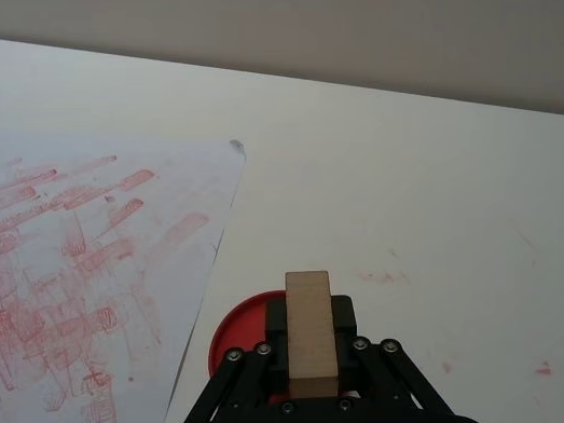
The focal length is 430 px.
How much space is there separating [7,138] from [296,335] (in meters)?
0.275

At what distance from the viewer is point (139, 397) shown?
7.31 inches

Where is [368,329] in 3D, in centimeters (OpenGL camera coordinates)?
(4.2, -5.7, -20.4)

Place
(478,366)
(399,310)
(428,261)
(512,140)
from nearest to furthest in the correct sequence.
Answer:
1. (478,366)
2. (399,310)
3. (428,261)
4. (512,140)

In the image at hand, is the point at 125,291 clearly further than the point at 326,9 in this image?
No

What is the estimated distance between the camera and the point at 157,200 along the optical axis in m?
0.268

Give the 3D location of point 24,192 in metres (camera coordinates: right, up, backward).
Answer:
(-0.162, 0.012, -0.271)

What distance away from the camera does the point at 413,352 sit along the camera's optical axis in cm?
19.6

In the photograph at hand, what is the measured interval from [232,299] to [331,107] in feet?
0.571

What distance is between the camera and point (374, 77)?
33.8cm

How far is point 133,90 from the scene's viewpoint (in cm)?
34.7

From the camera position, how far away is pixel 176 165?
288 millimetres

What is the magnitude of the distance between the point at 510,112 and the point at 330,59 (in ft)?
0.471

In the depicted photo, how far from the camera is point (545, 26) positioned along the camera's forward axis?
272mm

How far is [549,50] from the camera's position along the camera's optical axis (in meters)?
0.282

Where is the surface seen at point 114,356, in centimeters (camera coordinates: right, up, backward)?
(-7.7, -6.7, -19.8)

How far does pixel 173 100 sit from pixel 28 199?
12.7 centimetres

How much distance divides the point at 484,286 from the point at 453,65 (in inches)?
6.95

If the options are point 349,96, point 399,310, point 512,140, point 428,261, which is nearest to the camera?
point 399,310

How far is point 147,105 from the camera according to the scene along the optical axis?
33.3 centimetres

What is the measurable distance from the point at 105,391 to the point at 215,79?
0.827 ft

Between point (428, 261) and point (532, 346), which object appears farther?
point (428, 261)

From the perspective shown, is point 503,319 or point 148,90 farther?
point 148,90
